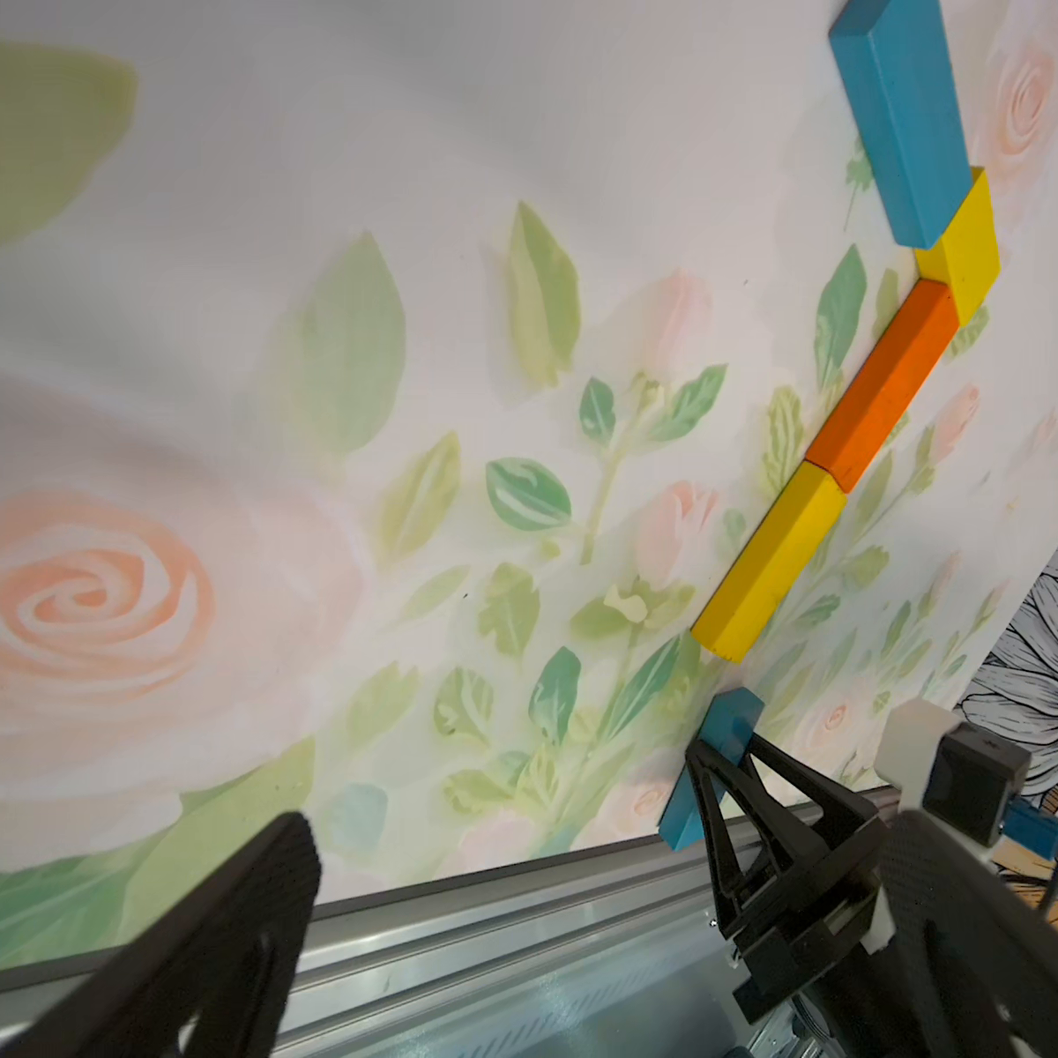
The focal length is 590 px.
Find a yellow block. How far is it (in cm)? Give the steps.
Pixel: (805, 512)
Endpoints: (711, 650), (830, 474)
Size in pixels = √((830 - 711)² + (650 - 474)²) = 212 px
Actual size ≈ 8.7 cm
Distance = focal length · actual size / size in pixels = 590 · 8.7 / 212 = 24.2 cm
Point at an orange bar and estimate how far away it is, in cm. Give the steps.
Pixel: (922, 328)
Endpoints: (829, 472), (949, 287)
Size in pixels = √((949 - 829)² + (472 - 287)²) = 221 px
Actual size ≈ 8.8 cm
Distance = focal length · actual size / size in pixels = 590 · 8.8 / 221 = 23.5 cm
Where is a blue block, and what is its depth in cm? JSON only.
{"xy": [935, 182], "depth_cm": 21.2}
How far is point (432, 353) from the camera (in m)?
0.14
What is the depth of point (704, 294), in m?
0.18
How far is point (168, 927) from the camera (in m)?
0.07
